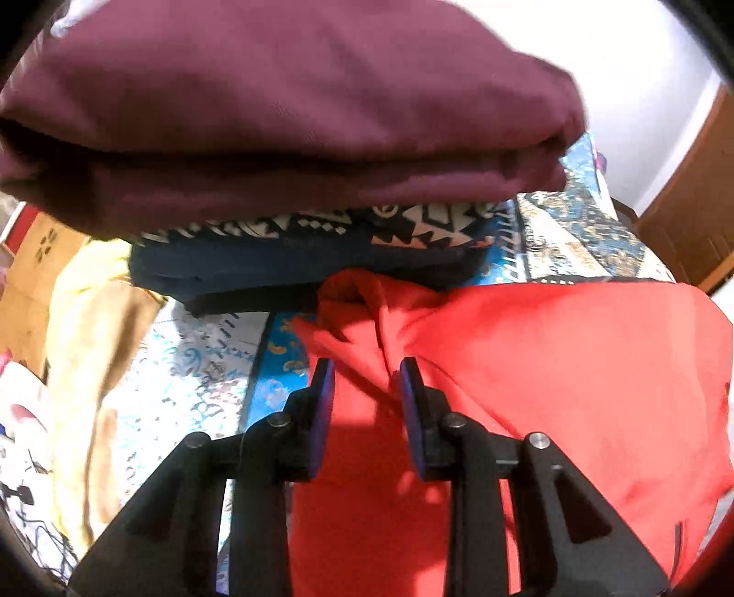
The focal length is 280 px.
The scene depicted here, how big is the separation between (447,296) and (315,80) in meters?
0.15

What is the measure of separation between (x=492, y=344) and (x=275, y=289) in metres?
0.15

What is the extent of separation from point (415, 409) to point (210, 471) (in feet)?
0.22

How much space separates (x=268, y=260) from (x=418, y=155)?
0.10m

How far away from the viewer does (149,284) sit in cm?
14.0

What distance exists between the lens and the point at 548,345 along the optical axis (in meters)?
0.14

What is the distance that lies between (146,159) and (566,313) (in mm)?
215

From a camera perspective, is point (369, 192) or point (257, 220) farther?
point (257, 220)

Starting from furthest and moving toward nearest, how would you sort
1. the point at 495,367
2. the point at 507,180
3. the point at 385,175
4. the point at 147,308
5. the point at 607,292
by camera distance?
the point at 147,308
the point at 607,292
the point at 495,367
the point at 507,180
the point at 385,175

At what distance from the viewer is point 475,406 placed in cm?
11.6

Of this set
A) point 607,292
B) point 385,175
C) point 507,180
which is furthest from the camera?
point 607,292

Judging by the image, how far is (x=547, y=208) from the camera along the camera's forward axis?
224mm

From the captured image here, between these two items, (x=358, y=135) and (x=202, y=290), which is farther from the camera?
(x=202, y=290)

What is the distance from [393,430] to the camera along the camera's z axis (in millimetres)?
128

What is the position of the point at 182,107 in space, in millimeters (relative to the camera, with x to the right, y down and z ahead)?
(-38, -39, 39)

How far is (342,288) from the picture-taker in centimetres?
16.9

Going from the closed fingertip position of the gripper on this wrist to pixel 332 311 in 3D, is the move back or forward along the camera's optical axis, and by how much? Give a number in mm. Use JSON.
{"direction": "forward", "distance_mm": 33}

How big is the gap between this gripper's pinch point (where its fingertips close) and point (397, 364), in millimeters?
16

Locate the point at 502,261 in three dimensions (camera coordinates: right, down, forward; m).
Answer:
(0.121, -0.031, 0.232)

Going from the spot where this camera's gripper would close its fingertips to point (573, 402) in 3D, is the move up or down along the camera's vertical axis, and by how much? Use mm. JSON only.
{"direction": "down", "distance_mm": 24}

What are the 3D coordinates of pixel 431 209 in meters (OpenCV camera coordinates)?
(0.028, -0.038, 0.117)

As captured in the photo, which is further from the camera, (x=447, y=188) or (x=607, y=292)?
(x=607, y=292)

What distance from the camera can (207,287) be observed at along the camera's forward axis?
0.551 feet

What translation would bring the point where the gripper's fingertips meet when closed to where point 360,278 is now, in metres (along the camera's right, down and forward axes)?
(-0.004, -0.045, 0.031)

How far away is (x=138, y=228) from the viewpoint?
2.26 inches

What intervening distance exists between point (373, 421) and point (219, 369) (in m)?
0.13

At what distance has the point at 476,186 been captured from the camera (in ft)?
0.32
